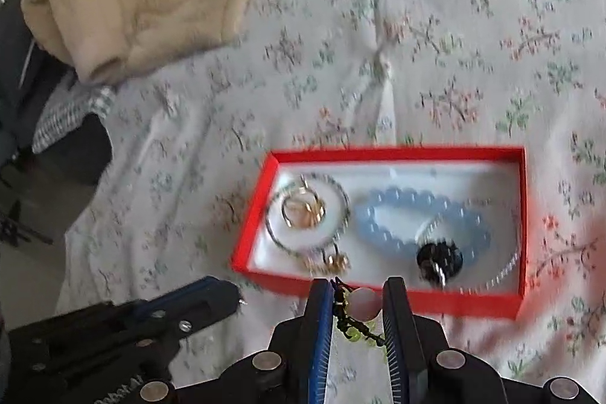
If this photo were flipped vertically, which side would the black ornament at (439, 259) be on, right or left?
Answer:
Right.
The red box at (425, 299) would fall on which page of a book spread, left or right, if the image is printed as-is?
Answer:
Right.
Would rotating the camera to the left push the black ornament further from the centre of view?
Answer:
Yes.
